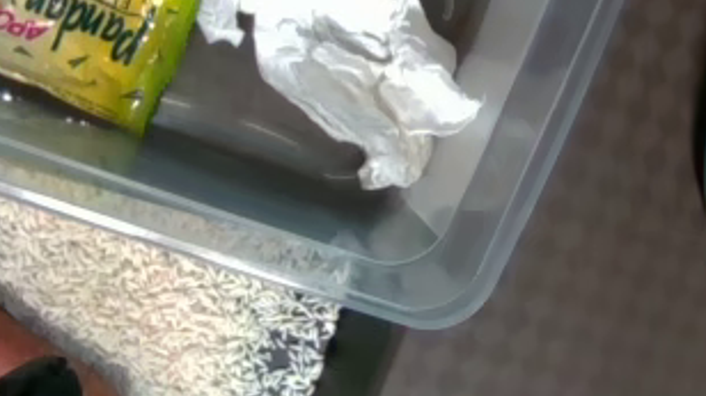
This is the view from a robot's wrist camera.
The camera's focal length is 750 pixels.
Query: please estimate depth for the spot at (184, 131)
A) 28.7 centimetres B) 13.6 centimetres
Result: A
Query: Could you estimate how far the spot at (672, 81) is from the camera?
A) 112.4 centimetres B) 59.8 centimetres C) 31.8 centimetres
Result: C
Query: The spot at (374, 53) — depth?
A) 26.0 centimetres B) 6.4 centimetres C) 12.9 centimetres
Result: A
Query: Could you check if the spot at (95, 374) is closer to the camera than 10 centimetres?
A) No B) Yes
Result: A
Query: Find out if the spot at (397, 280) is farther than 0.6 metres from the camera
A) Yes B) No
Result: B
